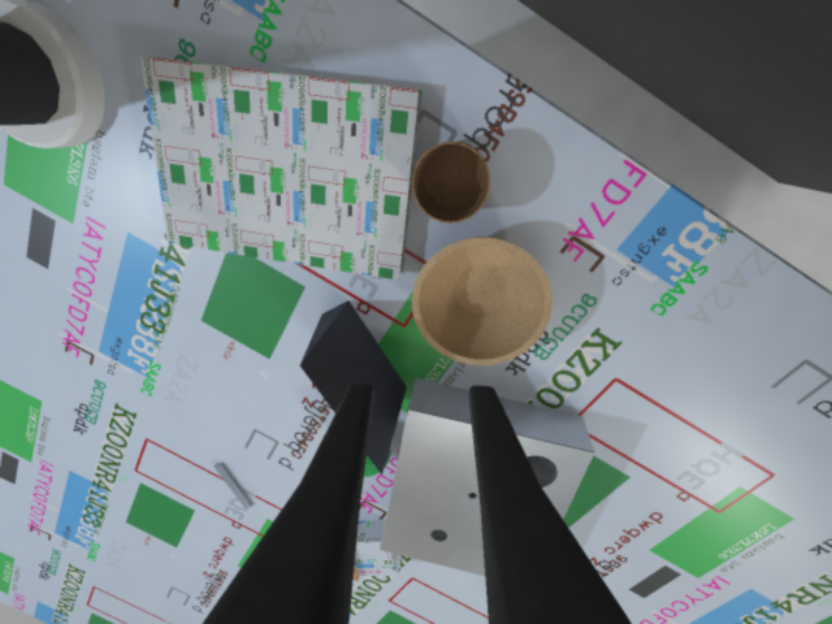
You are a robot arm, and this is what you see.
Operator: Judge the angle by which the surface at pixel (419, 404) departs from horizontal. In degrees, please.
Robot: 89
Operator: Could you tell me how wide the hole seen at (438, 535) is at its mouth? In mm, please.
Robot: 15
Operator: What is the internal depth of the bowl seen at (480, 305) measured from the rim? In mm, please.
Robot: 30
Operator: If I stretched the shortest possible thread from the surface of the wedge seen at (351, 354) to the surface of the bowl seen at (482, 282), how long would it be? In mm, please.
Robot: 51
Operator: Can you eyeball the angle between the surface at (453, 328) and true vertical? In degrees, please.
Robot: 42
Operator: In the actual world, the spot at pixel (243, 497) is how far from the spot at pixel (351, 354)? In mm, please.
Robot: 258
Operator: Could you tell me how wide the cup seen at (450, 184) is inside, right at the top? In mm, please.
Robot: 45
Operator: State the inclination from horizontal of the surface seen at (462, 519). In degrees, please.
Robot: 0
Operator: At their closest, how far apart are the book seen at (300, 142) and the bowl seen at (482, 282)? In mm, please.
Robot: 19
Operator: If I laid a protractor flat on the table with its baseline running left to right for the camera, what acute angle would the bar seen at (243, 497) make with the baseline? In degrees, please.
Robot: 67
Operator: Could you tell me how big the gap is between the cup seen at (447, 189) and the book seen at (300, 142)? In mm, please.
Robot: 5
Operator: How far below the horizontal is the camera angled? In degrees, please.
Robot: 64
